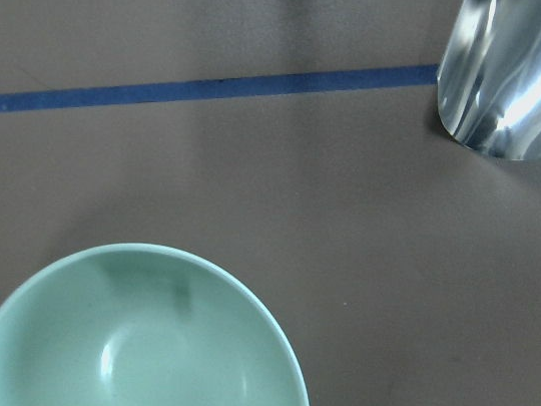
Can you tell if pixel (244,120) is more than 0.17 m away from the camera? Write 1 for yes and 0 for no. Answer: 1
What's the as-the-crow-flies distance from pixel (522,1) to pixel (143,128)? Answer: ~0.190 m.
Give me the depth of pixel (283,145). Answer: ~0.235 m.
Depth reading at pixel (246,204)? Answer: ~0.235 m.
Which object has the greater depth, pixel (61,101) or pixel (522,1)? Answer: Pixel (61,101).
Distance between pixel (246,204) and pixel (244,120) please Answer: ~0.043 m.
